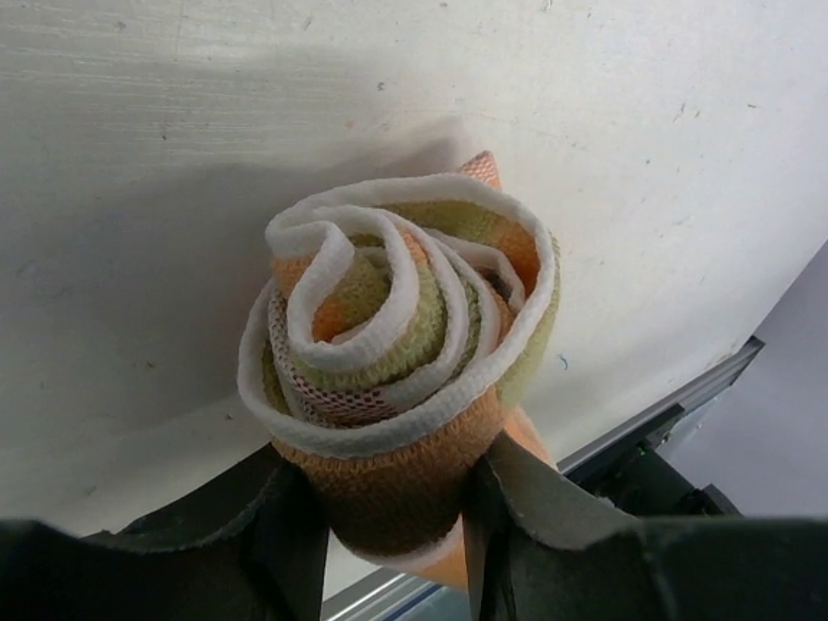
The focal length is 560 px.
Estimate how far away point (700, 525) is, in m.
0.03
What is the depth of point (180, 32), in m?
0.09
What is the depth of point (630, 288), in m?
0.28
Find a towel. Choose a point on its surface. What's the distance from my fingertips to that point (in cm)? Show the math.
Where the fingertips would meet: at (400, 398), depth ≈ 14.8 cm
Towel: at (401, 319), depth ≈ 8.8 cm
Ahead = object depth - fingertip depth = 8.8 - 14.8 = -6.0 cm
Right of the fingertips ≈ 0.3 cm
Down from the fingertips ≈ -2.2 cm
Straight-line distance = √(ahead² + right² + down²) = √((-6.0)² + 0.3² + (-2.2)²) = 6.4 cm
